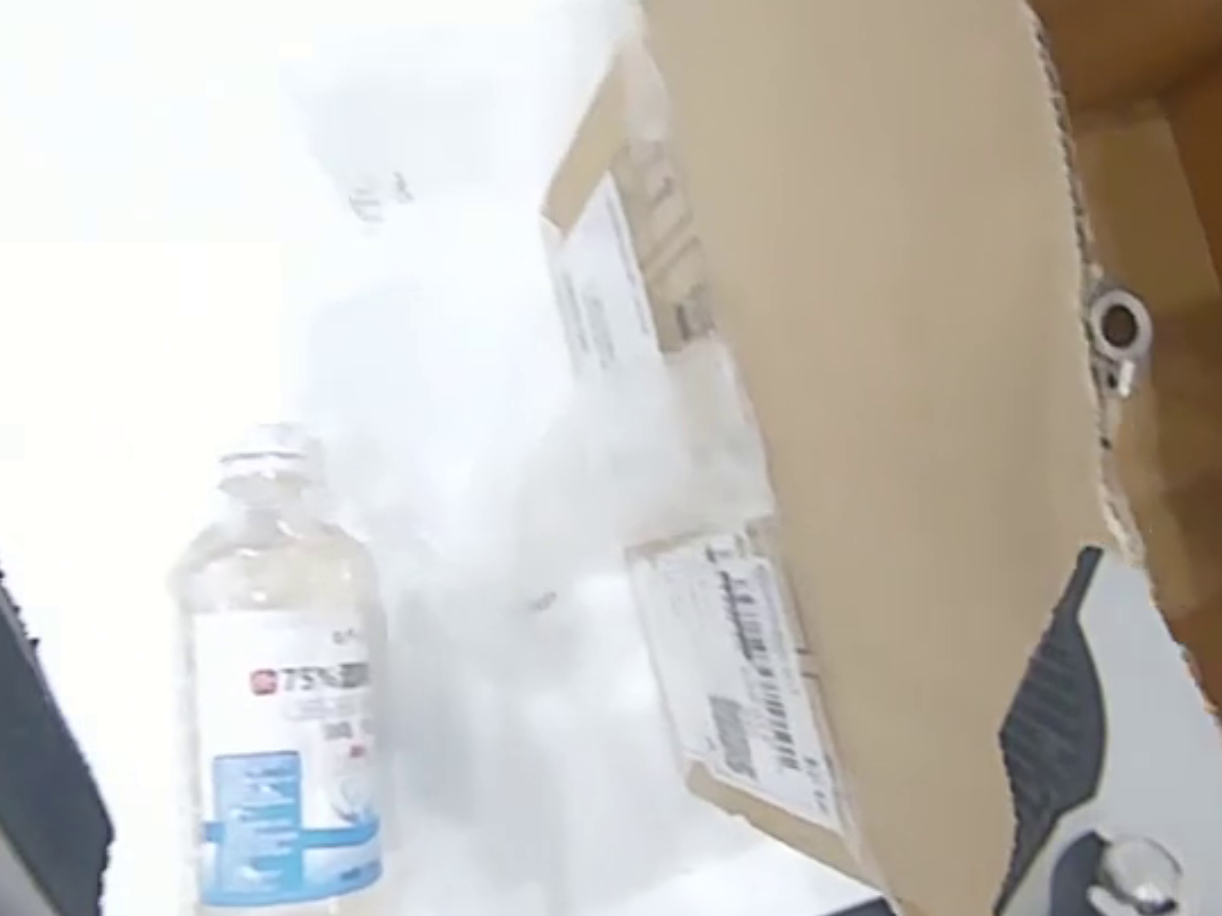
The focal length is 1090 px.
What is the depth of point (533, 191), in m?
0.429
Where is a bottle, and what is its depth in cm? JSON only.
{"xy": [282, 642], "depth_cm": 34.2}
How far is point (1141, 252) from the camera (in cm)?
47.5
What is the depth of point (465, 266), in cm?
42.1
